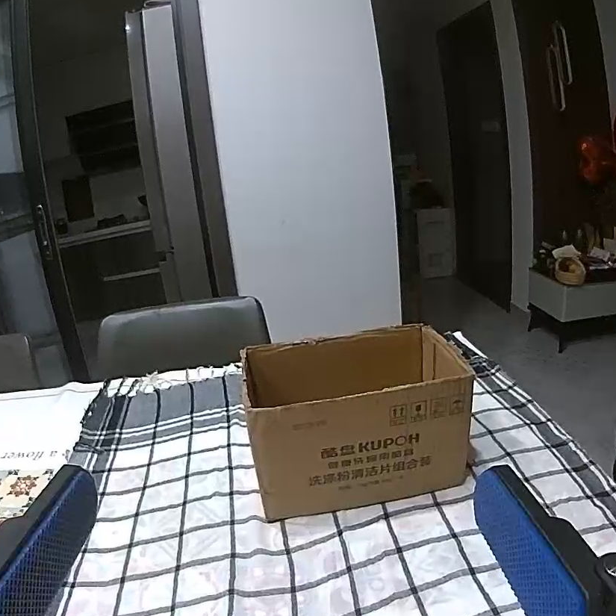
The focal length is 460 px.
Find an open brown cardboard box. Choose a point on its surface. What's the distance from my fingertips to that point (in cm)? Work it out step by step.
Where the fingertips would meet: pixel (283, 457), depth ≈ 13.1 cm
Open brown cardboard box: pixel (358, 428), depth ≈ 43.9 cm
Ahead = object depth - fingertip depth = 43.9 - 13.1 = 30.8 cm
Right of the fingertips ≈ 7.2 cm
Down from the fingertips ≈ 5.4 cm
Total distance = sqrt(ahead^2 + right^2 + down^2) = sqrt(30.8^2 + 7.2^2 + 5.4^2) = 32.1 cm
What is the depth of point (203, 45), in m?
1.305
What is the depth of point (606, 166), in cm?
206.4
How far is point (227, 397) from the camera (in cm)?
77.2
